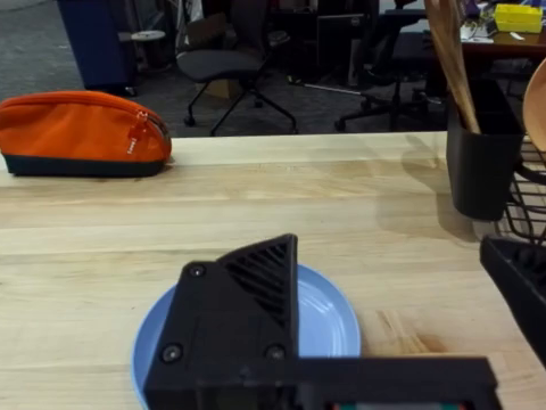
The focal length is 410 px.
1. How far away from the viewer does the plate located at (328, 322) sit? Tell me briefly.
Somewhere near 359 mm.
2. depth from camera for the point at (439, 226)
Tell me briefly.
462 mm.
3. How far is the point at (129, 44) from where the picture was taken? Tell me briefly.
Somewhere near 3347 mm.
